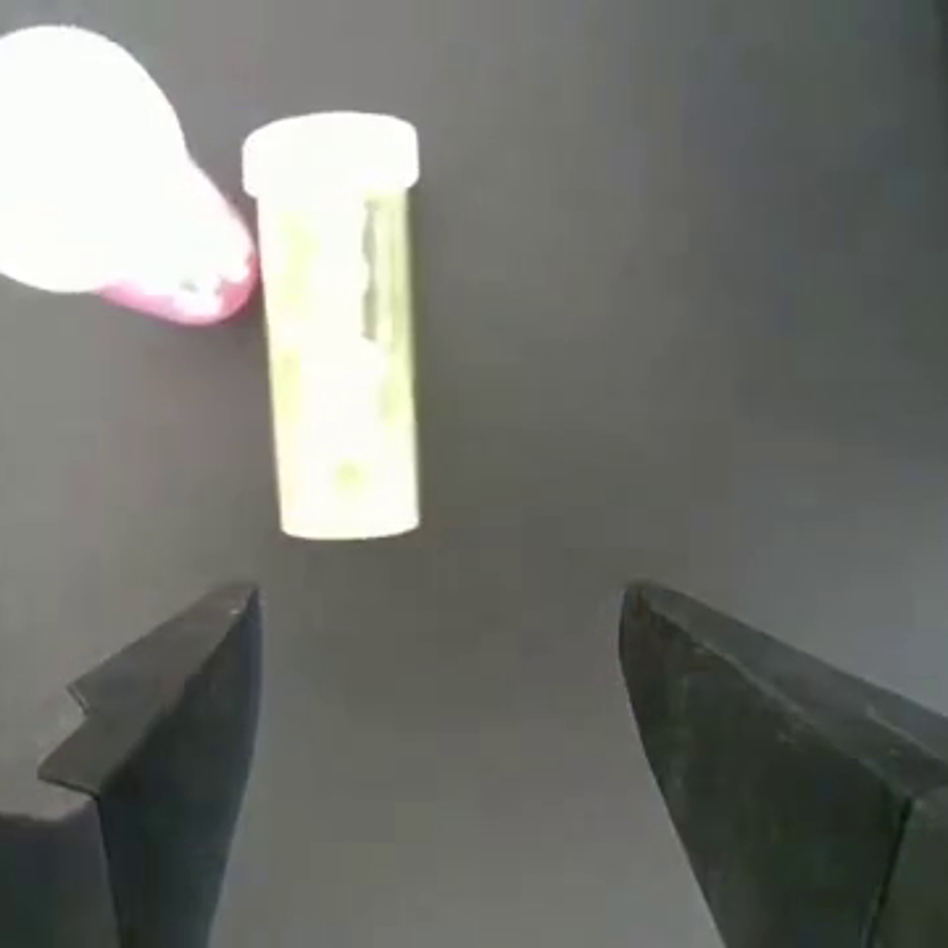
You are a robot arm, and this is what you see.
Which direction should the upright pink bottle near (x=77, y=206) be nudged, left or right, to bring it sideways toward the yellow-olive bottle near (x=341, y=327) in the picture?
right

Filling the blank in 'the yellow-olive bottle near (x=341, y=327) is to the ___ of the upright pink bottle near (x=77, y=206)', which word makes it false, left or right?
left

